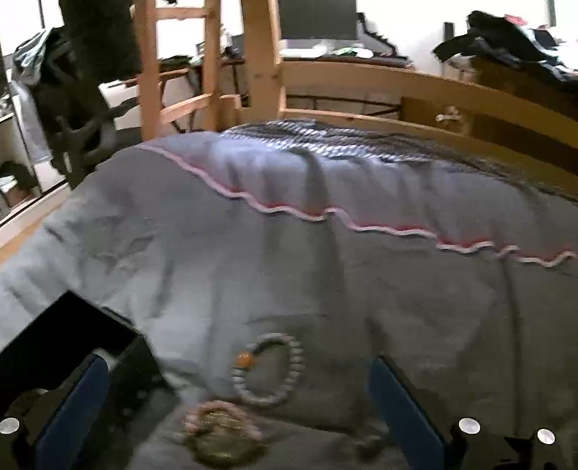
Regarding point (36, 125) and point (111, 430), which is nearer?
point (111, 430)

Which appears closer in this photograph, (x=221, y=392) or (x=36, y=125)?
(x=221, y=392)

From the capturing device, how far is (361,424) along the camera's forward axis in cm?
22.5

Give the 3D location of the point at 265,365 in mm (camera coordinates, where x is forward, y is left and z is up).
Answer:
(274, 19, -118)

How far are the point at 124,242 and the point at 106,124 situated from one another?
47.65 inches

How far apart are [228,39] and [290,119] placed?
59.40 inches

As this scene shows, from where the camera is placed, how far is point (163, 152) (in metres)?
0.46

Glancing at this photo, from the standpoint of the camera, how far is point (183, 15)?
636 mm

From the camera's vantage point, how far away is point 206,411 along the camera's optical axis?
234 millimetres

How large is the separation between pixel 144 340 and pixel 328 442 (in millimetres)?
172

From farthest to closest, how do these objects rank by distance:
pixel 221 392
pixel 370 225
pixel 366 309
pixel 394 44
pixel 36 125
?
pixel 394 44
pixel 36 125
pixel 370 225
pixel 366 309
pixel 221 392

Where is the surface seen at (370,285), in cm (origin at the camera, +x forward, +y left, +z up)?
(32.9, -8.7, -5.2)

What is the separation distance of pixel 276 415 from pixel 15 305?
0.33 meters

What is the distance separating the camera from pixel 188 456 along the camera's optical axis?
0.655 ft

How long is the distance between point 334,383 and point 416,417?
196 mm

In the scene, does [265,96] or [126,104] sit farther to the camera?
[126,104]

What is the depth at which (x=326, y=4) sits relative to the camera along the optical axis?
1.50 m

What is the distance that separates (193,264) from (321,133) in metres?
0.59

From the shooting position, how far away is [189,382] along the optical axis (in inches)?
10.33

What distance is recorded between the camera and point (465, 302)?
0.30 meters

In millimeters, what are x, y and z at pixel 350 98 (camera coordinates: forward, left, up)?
(1898, -413, 872)

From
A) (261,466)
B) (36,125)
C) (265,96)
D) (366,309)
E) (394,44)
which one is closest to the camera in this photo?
(261,466)

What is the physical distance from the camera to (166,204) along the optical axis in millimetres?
394
